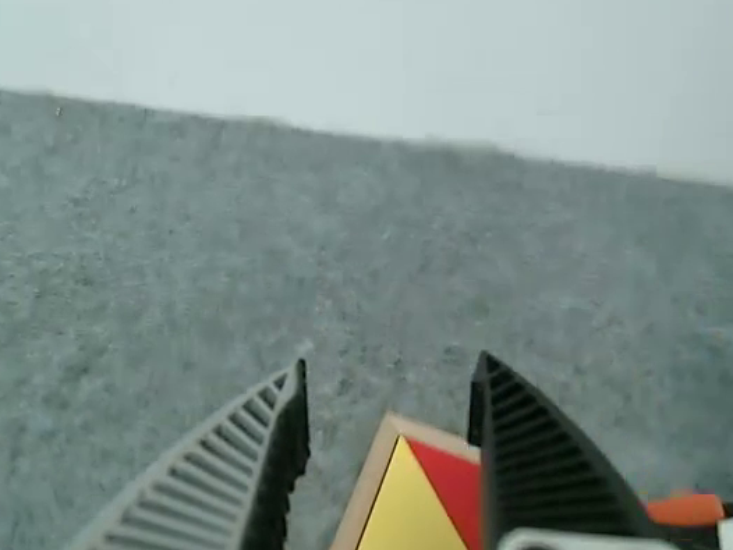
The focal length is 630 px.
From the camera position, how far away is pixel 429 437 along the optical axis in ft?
0.89

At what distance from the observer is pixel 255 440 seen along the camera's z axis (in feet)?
0.33

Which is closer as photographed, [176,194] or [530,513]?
[530,513]

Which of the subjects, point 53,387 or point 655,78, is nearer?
point 53,387

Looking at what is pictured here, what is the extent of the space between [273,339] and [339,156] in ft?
0.50

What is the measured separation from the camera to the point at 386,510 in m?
0.25

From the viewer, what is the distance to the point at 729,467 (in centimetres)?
27.8

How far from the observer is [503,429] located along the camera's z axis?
0.349 feet

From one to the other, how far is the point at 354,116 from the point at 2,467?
0.33 meters

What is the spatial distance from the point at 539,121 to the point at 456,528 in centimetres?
32.5

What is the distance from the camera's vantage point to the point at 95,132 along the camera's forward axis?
0.41 metres

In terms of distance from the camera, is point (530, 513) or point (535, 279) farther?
point (535, 279)

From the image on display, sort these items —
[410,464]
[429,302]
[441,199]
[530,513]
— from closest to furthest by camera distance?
[530,513] < [410,464] < [429,302] < [441,199]

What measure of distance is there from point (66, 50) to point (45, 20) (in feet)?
0.08

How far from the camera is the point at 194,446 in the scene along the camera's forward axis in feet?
0.32

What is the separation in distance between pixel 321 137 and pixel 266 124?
0.04m

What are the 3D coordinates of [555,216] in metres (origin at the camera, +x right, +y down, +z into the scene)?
(0.115, -0.036, 0.381)

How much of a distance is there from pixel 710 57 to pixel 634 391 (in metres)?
0.26

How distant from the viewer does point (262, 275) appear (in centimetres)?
33.8

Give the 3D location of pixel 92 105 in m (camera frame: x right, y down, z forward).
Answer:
(-0.185, -0.115, 0.430)

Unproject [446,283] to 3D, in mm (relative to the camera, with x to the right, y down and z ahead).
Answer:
(44, 5, 340)

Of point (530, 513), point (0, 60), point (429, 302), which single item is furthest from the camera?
point (0, 60)

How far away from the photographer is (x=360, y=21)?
43.1 centimetres
